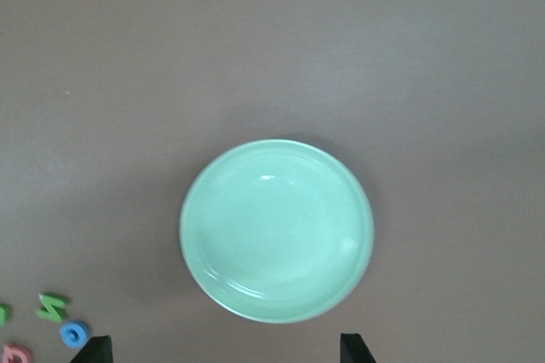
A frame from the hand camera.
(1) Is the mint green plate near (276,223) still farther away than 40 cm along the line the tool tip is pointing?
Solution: Nope.
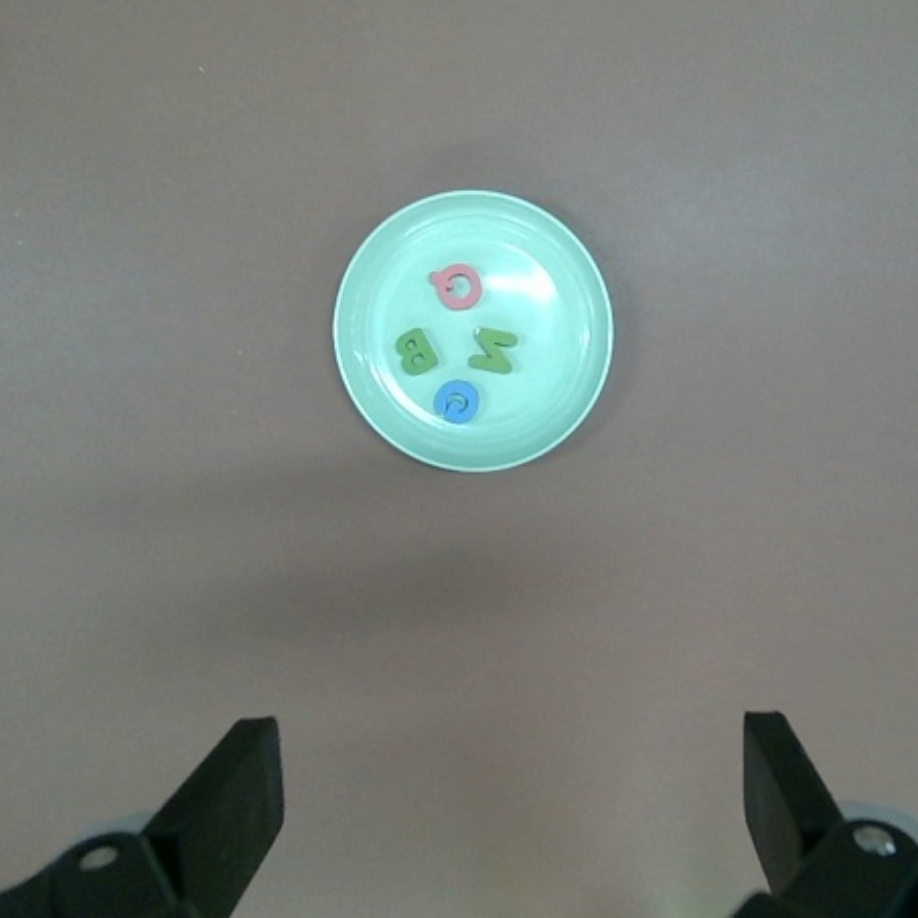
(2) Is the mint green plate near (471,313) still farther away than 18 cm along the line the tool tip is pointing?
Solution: Yep.
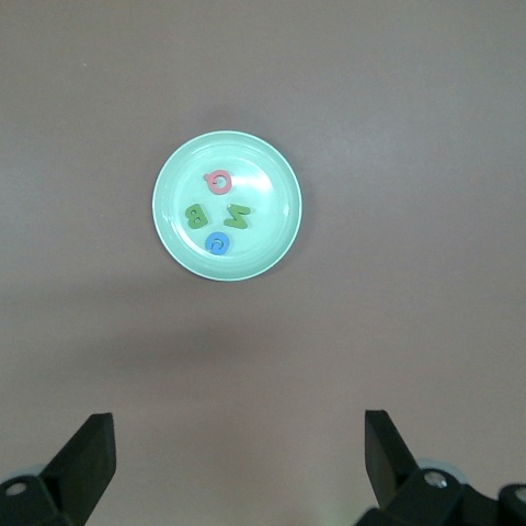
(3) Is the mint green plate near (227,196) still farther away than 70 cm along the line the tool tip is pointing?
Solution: Nope.
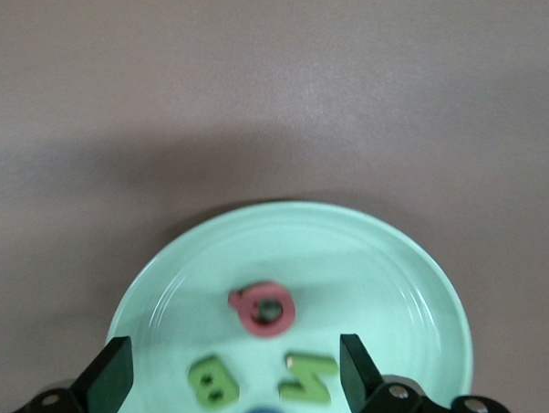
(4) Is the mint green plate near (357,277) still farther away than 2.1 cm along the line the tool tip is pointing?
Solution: Yep.
